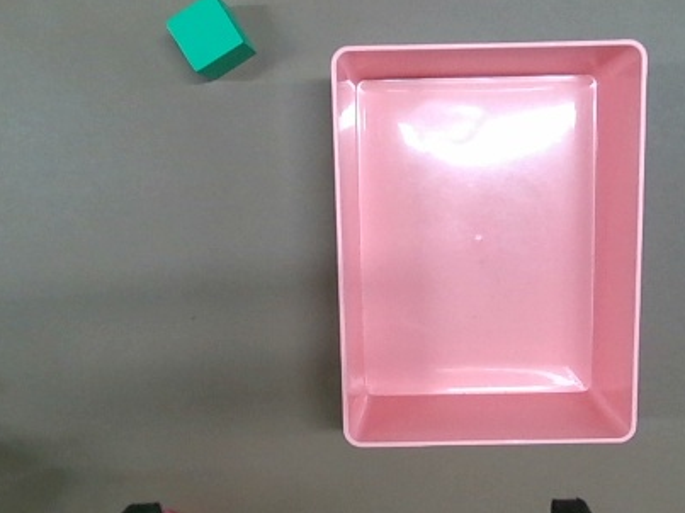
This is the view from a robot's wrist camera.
1. Verify: width of the green cube > 3cm? True or false?
true
